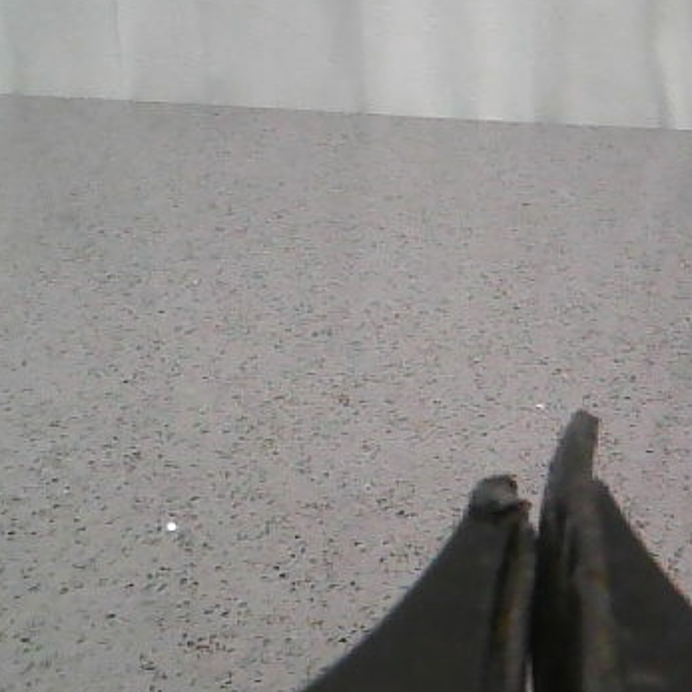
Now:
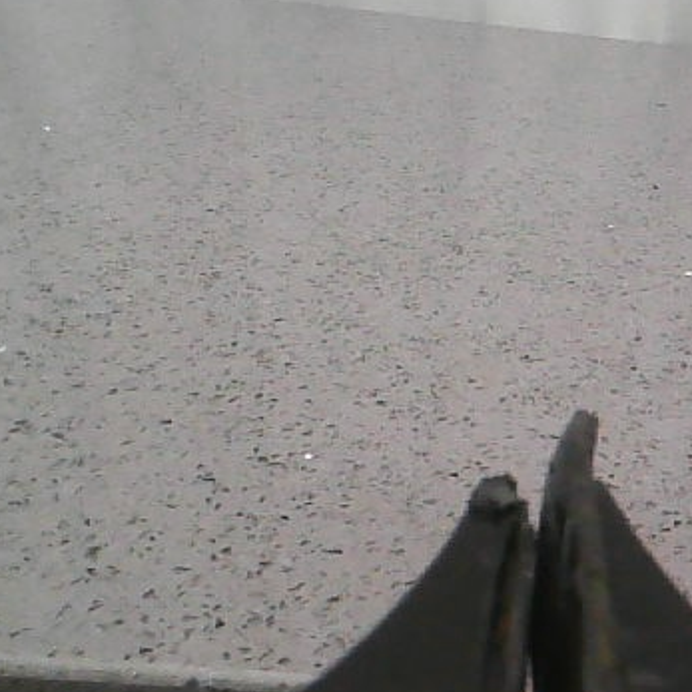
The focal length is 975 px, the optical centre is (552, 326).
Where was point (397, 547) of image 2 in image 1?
out of view
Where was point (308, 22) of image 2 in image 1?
[198, 128]
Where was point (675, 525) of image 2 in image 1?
hidden
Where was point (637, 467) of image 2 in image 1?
hidden
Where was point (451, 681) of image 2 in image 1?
on the gripper
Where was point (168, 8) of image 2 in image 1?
[62, 123]
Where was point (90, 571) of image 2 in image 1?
out of view
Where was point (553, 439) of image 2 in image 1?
hidden
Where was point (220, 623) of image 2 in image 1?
out of view
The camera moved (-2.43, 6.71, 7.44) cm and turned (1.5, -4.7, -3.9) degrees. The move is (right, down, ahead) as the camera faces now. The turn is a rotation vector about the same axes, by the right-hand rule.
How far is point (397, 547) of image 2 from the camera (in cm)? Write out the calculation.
Same point in image 1: out of view, so can't triangulate
Estimated depth ≈ 22.1 cm
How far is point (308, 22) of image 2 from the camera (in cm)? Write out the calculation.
Same point in image 1: (198, 128)
Lens distortion: small
Without the rotation = (198, 128) rotated by (-1.5, 4.7, 3.9) degrees = (300, 139)
Disparity in y = 139 - 22 = 117 px
Pixels from centre = 139 - 326 = -187 px
Depth = (focal length · move down - pixels from centre · move ahead) / disparity = (975 · 6.71 - (-187) · 7.44) / 117 = (6542.25 - (-1391.28)) / 117 = 7933.53 / 117 = 67.8 cm
